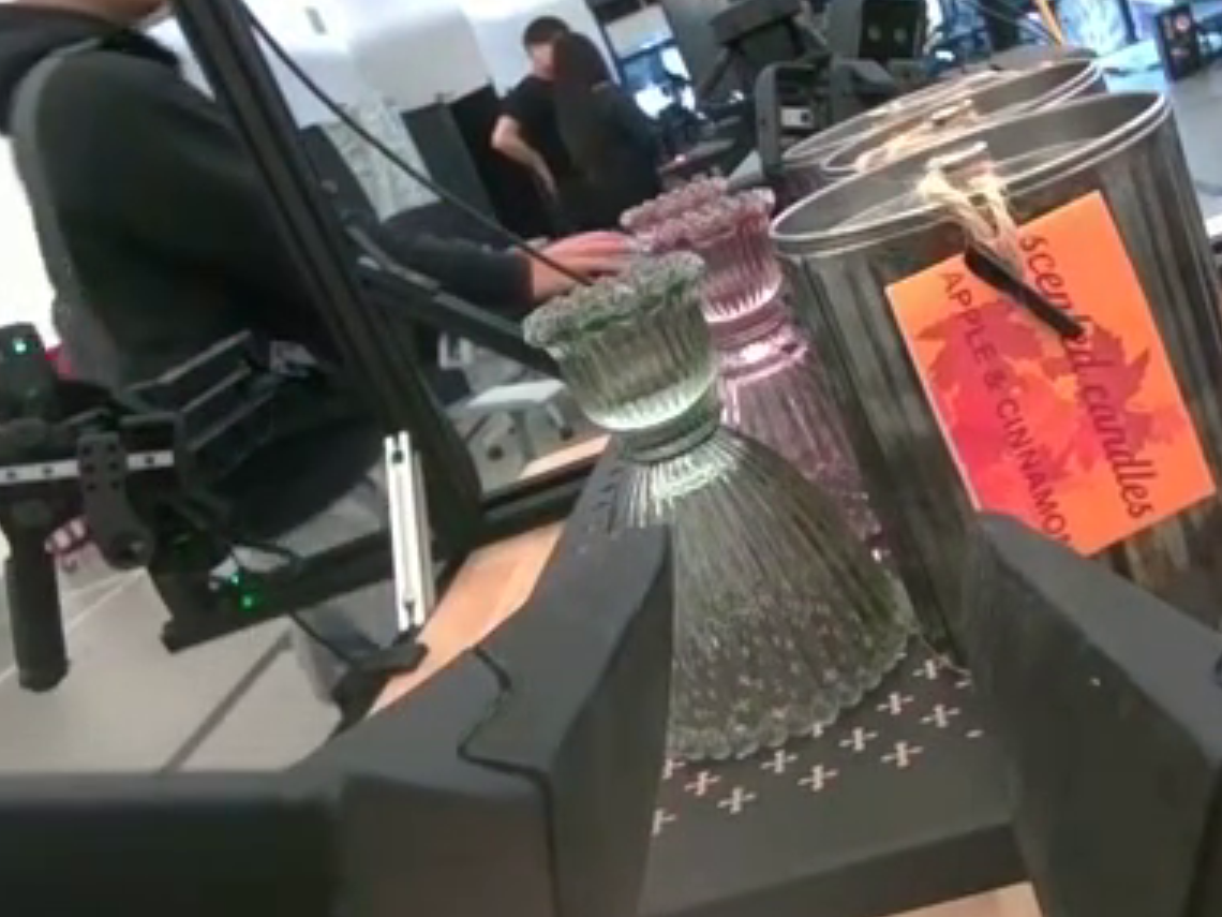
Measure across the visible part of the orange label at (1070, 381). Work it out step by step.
Real size ~ 3.4 cm
Endpoints: (947, 434), (1160, 344)
Apparent size = sqrt((1160 - 947)**2 + (434 - 344)**2) = 231 px
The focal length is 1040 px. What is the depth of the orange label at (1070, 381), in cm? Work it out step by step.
Distance = focal length * real size / apparent size = 1040 * 3.4 / 231 = 15.3 cm
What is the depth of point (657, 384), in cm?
21.3
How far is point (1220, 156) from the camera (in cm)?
433.2
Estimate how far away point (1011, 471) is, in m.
0.154
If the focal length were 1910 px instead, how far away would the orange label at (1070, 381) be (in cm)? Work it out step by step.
Distance = focal length * real size / apparent size = 1910 * 3.4 / 231 = 28.1 cm
